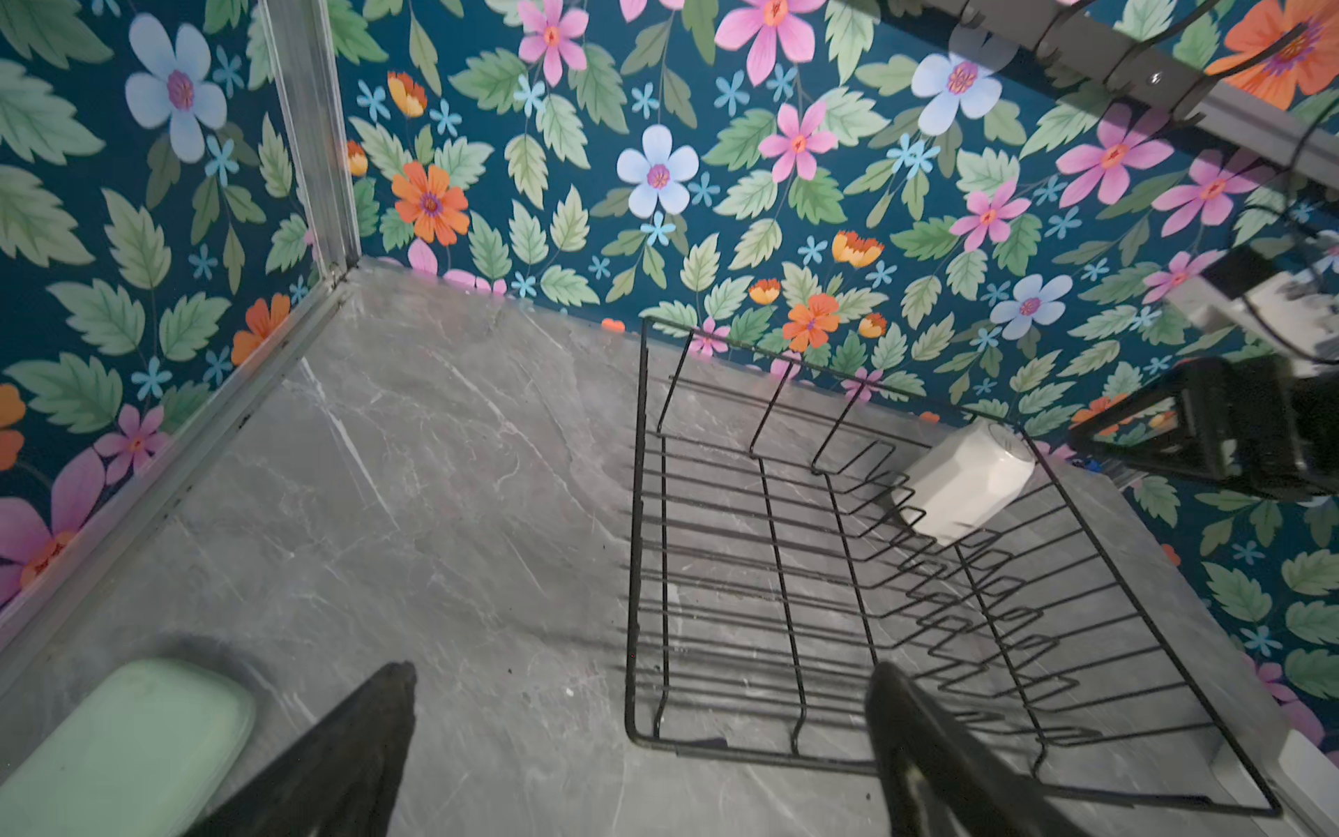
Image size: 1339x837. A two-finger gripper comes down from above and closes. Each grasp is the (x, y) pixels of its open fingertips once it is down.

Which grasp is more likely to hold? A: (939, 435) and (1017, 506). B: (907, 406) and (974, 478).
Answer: A

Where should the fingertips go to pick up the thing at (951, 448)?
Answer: [[941, 432], [1021, 506]]

